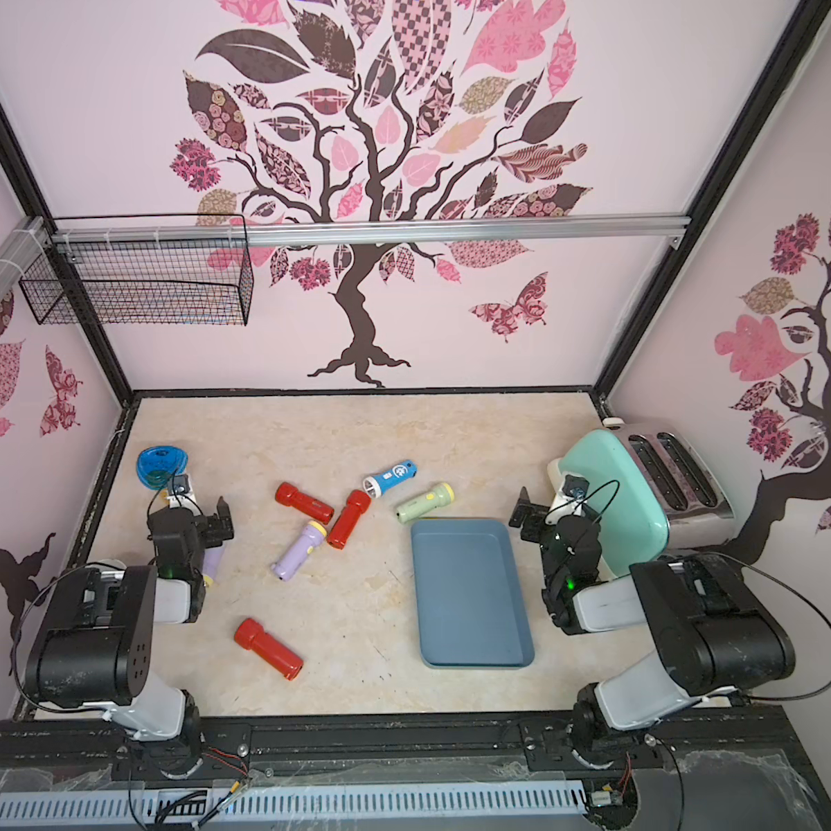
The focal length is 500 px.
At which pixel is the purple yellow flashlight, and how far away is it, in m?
(314, 532), 0.952 m
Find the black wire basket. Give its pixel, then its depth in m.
(150, 270), 0.962 m
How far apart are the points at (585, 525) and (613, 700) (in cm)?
22.8
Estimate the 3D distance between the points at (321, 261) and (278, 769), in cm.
90.0
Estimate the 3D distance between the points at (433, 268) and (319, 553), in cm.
62.5
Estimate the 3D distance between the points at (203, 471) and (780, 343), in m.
1.053
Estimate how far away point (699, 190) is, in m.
0.905
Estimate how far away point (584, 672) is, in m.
0.830
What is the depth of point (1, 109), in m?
0.785
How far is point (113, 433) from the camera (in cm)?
121.8
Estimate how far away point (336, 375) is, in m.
1.248
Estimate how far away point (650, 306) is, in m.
1.068
